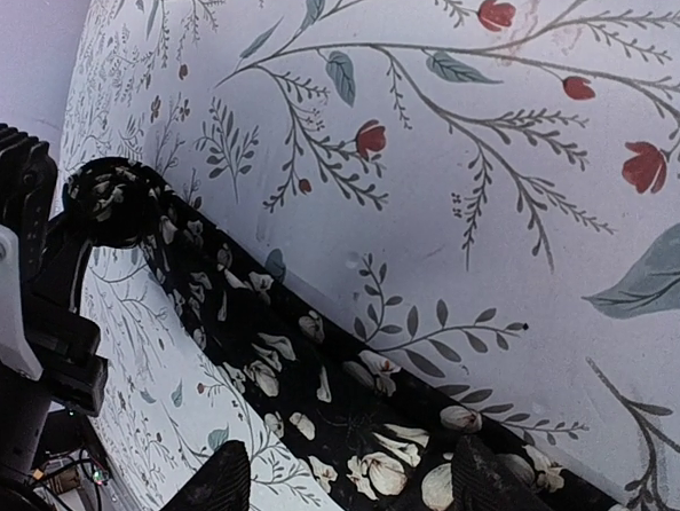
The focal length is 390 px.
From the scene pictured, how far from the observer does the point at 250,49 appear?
0.503 feet

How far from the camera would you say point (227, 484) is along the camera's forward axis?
7.5 centimetres

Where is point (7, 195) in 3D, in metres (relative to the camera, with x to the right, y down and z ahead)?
(-0.100, -0.018, 0.087)

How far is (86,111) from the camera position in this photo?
0.356 metres

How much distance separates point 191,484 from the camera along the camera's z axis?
0.069 meters

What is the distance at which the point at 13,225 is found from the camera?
0.091 m

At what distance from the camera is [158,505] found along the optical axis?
27.6 centimetres

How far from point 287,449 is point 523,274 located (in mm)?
105

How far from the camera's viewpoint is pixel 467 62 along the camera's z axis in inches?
3.66

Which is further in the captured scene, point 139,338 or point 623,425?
point 139,338

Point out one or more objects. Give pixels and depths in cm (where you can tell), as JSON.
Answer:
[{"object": "flat tie", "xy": [321, 362]}, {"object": "roll", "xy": [121, 195], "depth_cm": 20.0}]

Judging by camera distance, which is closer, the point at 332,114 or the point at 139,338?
the point at 332,114

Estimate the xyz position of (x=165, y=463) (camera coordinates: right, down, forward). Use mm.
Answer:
(-132, 156, 246)

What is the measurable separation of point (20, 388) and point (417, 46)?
196mm

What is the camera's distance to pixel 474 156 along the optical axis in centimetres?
9.5

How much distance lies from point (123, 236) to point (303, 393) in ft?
0.500

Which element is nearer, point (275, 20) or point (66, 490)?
point (275, 20)
